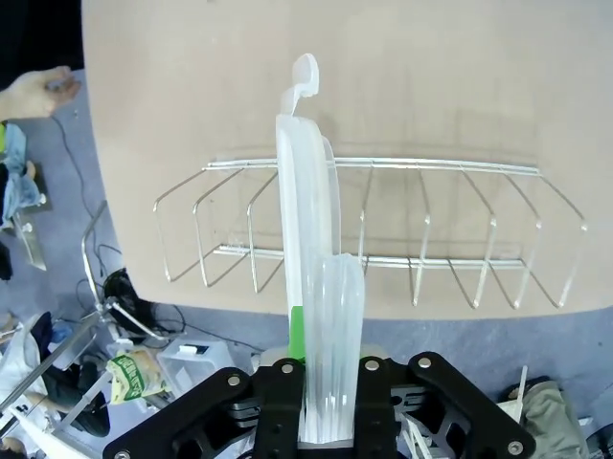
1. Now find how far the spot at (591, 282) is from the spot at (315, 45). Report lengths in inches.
14.1
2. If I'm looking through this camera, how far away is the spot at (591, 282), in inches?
10.8
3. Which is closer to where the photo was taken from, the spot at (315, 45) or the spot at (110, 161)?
spot at (315, 45)
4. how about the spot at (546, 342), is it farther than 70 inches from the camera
No.
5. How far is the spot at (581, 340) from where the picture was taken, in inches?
47.1
